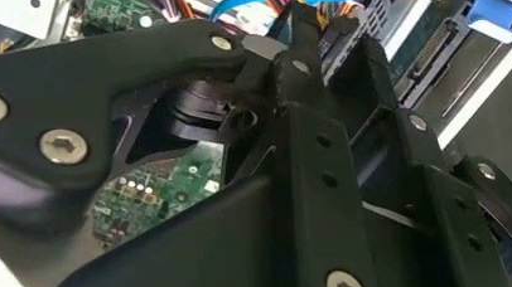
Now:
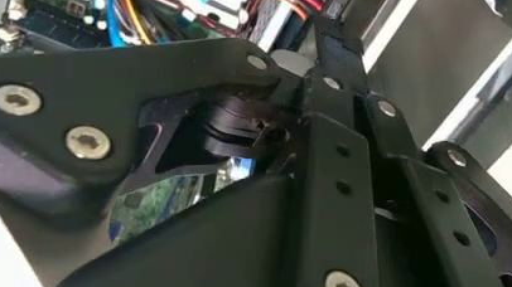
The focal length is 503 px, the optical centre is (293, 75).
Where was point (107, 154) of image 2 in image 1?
on the gripper
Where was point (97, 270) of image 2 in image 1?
on the gripper
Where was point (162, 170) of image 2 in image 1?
on the gripper
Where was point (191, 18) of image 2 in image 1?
hidden
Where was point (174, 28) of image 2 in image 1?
hidden
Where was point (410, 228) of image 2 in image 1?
on the gripper
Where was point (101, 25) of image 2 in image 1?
hidden
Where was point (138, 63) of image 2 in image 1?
on the gripper
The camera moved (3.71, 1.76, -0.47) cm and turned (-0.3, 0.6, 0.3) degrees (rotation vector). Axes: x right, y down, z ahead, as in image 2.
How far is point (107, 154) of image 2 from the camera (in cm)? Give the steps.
Same point in image 1: it moves with the camera, so can't triangulate
Depth by eye ≈ 7.0 cm
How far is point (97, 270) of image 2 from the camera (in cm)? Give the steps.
Same point in image 1: it moves with the camera, so can't triangulate
Depth by eye ≈ 5.9 cm
